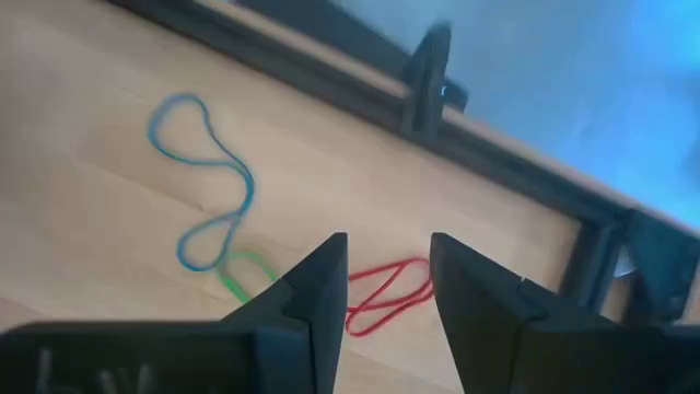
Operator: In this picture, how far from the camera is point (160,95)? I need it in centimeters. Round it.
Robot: 23 cm
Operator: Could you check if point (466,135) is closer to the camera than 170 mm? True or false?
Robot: false
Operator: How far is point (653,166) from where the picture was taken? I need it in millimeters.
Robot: 280 mm
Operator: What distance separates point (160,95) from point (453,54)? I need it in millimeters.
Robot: 205 mm
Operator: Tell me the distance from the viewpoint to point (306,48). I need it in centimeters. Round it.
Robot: 23 cm
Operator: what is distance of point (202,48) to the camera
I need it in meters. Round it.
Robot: 0.24 m
